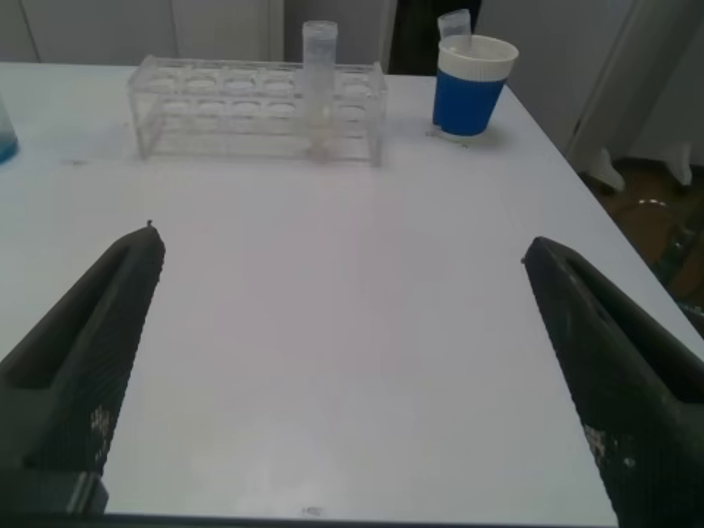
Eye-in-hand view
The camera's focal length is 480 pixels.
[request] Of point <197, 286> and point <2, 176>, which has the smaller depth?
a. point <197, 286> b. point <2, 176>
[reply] a. point <197, 286>
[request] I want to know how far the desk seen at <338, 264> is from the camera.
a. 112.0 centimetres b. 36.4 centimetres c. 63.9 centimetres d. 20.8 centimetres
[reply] b. 36.4 centimetres
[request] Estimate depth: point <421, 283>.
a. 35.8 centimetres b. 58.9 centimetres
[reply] a. 35.8 centimetres
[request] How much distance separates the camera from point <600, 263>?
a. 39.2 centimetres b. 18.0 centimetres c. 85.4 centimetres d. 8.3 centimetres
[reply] a. 39.2 centimetres
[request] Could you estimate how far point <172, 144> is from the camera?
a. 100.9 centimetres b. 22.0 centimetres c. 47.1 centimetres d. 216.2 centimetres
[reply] c. 47.1 centimetres
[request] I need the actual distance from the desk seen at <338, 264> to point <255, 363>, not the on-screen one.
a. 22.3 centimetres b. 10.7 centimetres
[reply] b. 10.7 centimetres
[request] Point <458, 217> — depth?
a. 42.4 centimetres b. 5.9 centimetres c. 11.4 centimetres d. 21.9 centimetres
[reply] a. 42.4 centimetres
